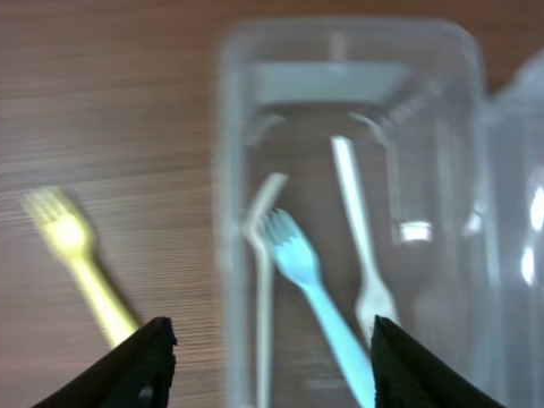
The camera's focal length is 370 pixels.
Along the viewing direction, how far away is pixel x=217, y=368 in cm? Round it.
approx. 26cm
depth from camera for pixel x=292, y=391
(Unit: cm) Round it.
approx. 26cm
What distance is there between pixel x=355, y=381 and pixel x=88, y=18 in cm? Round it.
approx. 33cm
